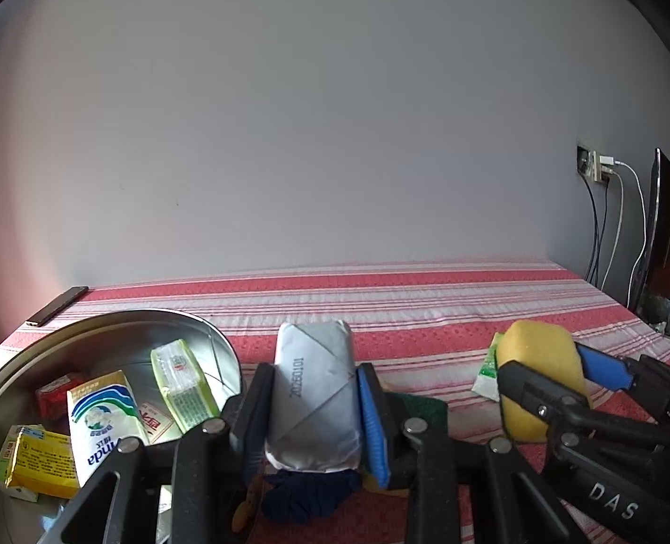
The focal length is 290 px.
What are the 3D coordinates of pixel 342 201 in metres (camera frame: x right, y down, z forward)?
(0.012, -0.116, 0.470)

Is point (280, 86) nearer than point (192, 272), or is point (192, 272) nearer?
point (280, 86)

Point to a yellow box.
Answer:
[43, 463]

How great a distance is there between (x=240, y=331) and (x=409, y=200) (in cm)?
34.9

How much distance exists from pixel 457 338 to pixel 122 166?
0.583 metres

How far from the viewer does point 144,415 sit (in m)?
0.148

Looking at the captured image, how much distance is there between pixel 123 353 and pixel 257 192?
319 millimetres

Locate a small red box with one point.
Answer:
(55, 393)

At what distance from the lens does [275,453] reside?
83mm

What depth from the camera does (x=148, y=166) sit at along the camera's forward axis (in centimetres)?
40.0

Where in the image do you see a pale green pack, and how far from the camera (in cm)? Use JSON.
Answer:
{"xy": [184, 391], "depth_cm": 12.0}

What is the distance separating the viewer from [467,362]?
0.808 ft

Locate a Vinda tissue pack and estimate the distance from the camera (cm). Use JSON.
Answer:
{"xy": [100, 423], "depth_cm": 10.8}

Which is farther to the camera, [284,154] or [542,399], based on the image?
[284,154]

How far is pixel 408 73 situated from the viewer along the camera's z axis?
397 millimetres

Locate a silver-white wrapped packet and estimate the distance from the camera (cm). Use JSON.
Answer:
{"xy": [311, 403], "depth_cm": 9.4}

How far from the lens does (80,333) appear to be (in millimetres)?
196

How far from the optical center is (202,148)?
1.336 ft

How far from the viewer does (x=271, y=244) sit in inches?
18.96

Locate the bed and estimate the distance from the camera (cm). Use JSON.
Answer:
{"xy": [417, 302], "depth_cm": 36.7}

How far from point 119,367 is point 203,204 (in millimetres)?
309

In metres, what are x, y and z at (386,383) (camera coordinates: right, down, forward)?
(0.045, 0.093, 0.228)

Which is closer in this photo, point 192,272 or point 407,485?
point 407,485
